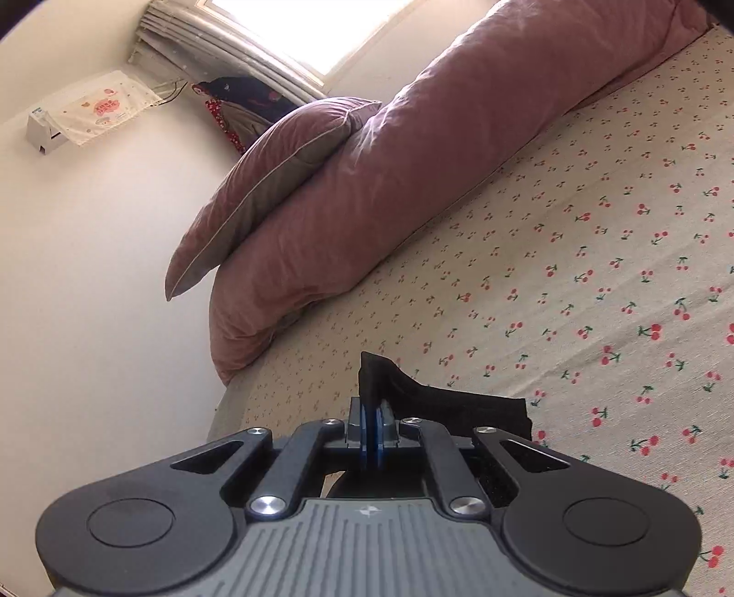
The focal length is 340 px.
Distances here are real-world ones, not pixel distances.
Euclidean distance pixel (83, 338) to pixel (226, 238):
92.6 centimeters
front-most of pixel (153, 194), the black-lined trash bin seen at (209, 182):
no black-lined trash bin visible
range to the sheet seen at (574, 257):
26.9 centimeters
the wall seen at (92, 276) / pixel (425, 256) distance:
145.2 centimeters
